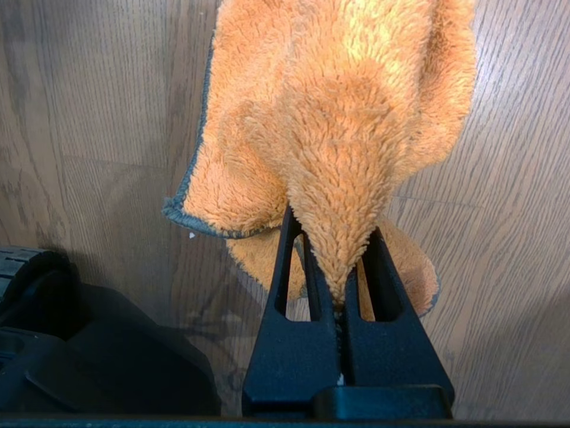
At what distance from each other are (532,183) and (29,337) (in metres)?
0.539

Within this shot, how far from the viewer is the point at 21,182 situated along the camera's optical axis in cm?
47.8

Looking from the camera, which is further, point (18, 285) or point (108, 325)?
point (108, 325)

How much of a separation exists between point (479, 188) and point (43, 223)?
54.5 cm

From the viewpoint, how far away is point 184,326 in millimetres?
544

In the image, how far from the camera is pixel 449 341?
0.517 metres

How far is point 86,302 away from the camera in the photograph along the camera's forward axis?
21.28 inches

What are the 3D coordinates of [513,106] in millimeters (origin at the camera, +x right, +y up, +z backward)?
(246, 116, -401)

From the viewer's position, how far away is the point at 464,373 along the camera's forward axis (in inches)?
20.95

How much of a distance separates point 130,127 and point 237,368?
36.5 centimetres

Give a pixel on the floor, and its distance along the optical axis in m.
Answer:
[555, 179], 0.420 m

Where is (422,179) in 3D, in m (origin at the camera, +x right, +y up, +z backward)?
(0.162, 0.041, -0.444)

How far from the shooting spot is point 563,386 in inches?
20.68

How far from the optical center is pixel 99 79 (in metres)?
0.425

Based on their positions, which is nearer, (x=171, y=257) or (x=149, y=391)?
(x=149, y=391)

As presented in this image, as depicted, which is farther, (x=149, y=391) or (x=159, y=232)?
(x=159, y=232)

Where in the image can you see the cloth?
(338,113)

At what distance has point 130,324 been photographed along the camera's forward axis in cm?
50.6

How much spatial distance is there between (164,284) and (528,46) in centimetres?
51.1
